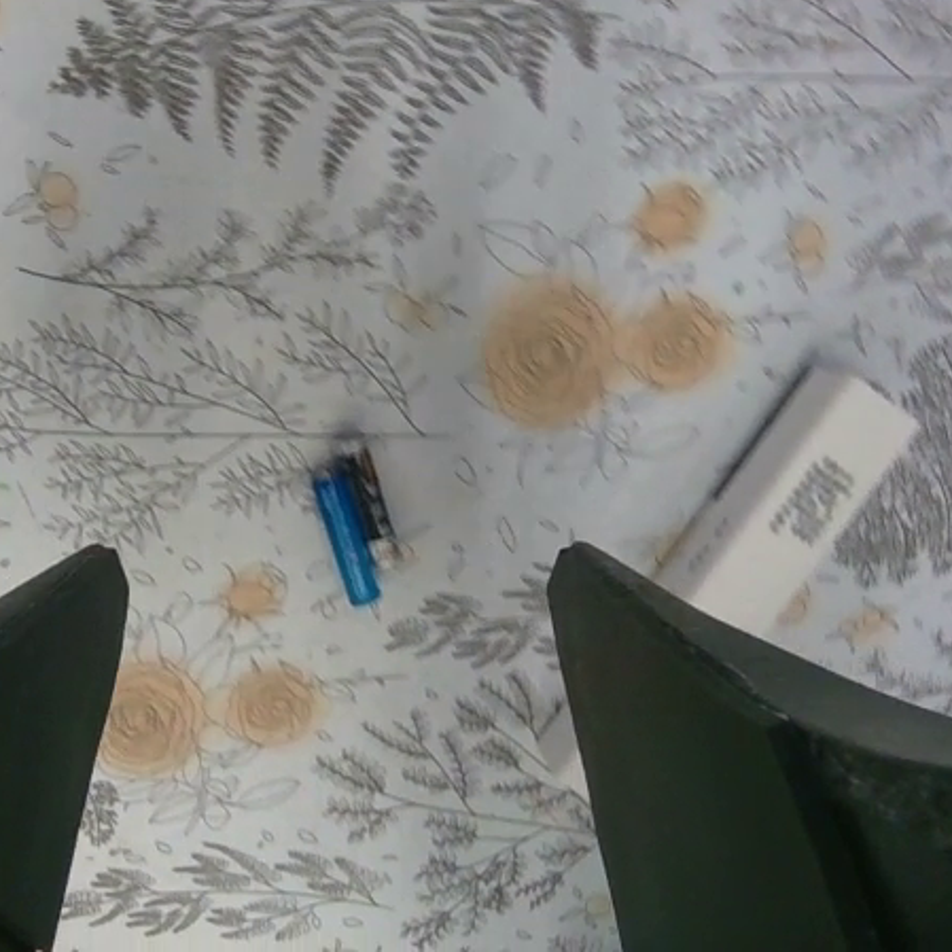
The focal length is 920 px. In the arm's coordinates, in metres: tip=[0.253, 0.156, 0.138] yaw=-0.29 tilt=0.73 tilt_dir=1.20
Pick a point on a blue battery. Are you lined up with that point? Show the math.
Blue battery: at (336, 490)
Going straight down, the gripper lands at: (313, 447)
Error right in the image ≈ 0.007 m
Error up in the image ≈ -0.012 m
Image right, in the arm's axes = (cos(yaw), sin(yaw)) = (cos(-0.29), sin(-0.29)) = (0.958, -0.286)
Image up, in the arm's axes = (-sin(yaw), cos(yaw)) = (0.286, 0.958)
Move = error right · image right + error up · image up = 0.007 · (0.958, -0.286) + (-0.012) · (0.286, 0.958) = (0.003, -0.013) m
Goal = tip + move = (0.253, 0.156) + (0.003, -0.013) = (0.256, 0.143) m
Distance to move = √(0.003² + (-0.013)²) = 0.013 m
Lined up (within 0.02 m)? 0.013 < 0.02, so yes
